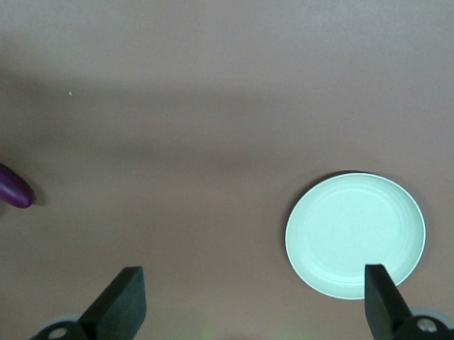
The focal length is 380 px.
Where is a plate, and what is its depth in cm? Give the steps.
Location: (357, 220)
Endpoints: (290, 259), (419, 209)
Size in pixels = √((419 - 290)² + (259 - 209)²) = 138 px
Actual size ≈ 22.5 cm
Distance = focal length · actual size / size in pixels = 380 · 22.5 / 138 = 62.0 cm
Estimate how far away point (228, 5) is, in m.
0.546
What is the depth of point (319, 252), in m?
0.628
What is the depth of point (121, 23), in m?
0.556
